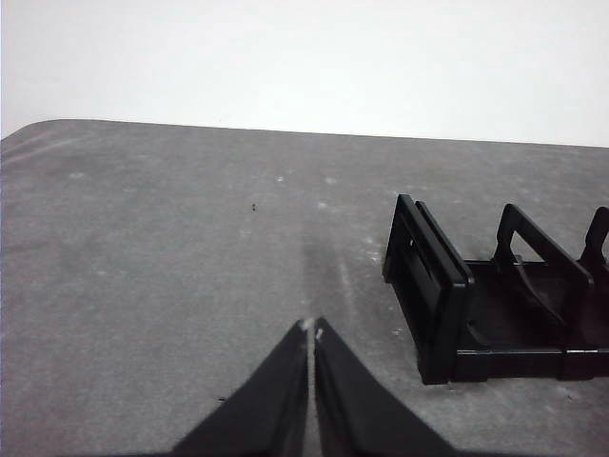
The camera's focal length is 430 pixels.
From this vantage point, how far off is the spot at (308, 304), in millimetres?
The depth is 338 millimetres.
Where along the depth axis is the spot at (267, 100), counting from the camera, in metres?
0.688 metres from the camera.
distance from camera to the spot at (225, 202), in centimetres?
The spot at (225, 202) sits about 48.1 centimetres away.
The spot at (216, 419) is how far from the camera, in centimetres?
7.6 centimetres or so.
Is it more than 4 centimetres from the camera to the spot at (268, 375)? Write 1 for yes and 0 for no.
1
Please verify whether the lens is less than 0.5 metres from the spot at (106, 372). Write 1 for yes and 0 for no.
1
